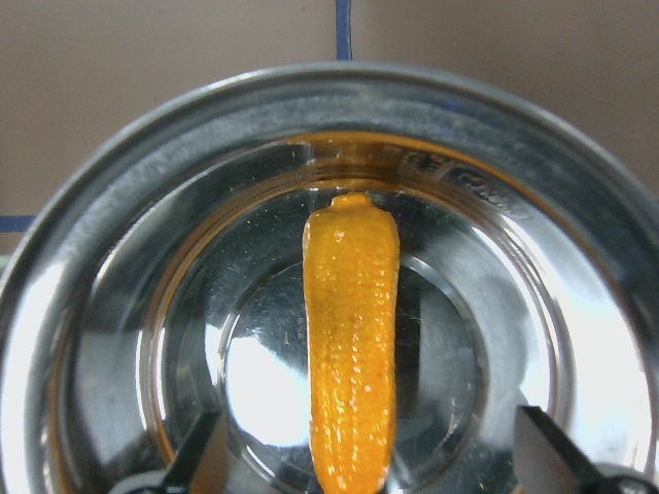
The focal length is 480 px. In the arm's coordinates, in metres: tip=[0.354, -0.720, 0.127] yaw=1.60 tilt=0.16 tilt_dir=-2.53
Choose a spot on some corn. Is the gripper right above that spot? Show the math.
Corn: pixel (351, 236)
Where the gripper would land: (370, 387)
Offset right in the image ≈ -0.006 m
Offset up in the image ≈ 0.065 m
Image right, in the arm's axes = (cos(yaw), sin(yaw)) = (cos(1.60), sin(1.60)) = (-0.029, 1.000)
Image up, in the arm's axes = (-sin(yaw), cos(yaw)) = (-1.000, -0.029)
Move = offset right * image right + offset up * image up = -0.006 * (-0.029, 1.000) + 0.065 * (-1.000, -0.029) = (-0.065, -0.008) m
Goal = tip + move = (0.354, -0.720) + (-0.065, -0.008) = (0.289, -0.728) m
Length of the move = sqrt((-0.065)^2 + (-0.008)^2) = 0.065 m
Lined up (within 0.02 m)? 0.065 >= 0.02, so no
